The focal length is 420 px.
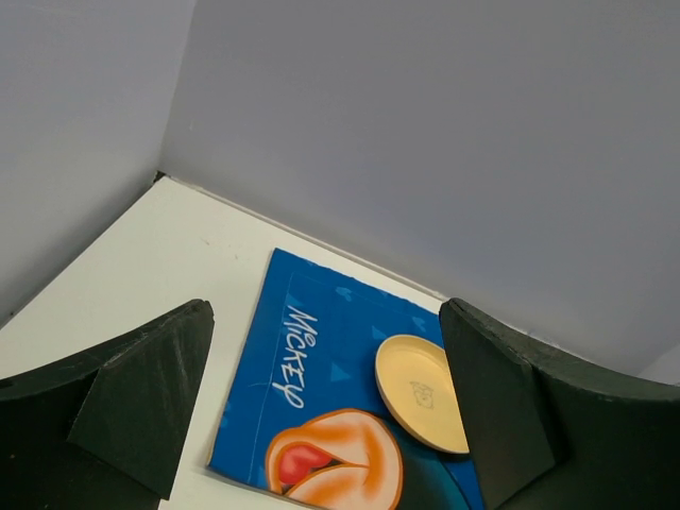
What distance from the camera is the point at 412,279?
0.893 m

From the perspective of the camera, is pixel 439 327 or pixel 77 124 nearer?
pixel 77 124

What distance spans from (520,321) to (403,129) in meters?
0.526

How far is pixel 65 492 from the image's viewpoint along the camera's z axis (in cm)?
7.5

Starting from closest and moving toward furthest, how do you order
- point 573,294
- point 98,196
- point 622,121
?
point 98,196
point 622,121
point 573,294

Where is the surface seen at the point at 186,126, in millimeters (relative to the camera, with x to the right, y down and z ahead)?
(-280, -240, 739)

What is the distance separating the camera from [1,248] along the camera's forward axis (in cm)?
42.0

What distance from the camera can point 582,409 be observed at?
63mm

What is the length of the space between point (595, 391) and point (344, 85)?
69.3 centimetres

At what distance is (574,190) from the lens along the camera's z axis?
76.1 cm

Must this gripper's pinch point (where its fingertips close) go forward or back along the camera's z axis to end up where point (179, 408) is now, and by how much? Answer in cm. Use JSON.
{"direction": "back", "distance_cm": 2.9}

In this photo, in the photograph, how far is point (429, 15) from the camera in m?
0.621

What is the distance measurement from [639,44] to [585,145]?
15.9cm

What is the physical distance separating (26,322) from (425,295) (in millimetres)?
663

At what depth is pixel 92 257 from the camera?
545 millimetres

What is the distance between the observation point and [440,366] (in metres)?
0.693

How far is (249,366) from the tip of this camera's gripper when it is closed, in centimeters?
41.0

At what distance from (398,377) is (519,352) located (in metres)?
0.558

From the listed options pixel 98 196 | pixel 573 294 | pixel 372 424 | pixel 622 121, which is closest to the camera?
pixel 372 424

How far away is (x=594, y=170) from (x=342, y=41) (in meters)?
0.495

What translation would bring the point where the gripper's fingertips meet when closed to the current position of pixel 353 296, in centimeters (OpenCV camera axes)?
(2.4, 4.7, 58.5)

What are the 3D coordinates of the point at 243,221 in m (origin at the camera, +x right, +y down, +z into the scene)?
(-0.182, -0.073, 0.765)

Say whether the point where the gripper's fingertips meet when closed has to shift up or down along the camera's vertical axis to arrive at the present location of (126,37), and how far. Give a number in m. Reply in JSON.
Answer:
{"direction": "up", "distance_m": 0.281}

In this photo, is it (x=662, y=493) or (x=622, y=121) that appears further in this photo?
(x=622, y=121)

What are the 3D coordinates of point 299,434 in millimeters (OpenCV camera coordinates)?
(-51, 203, 486)

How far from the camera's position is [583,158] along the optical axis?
0.728 m

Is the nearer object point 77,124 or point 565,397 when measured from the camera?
point 565,397
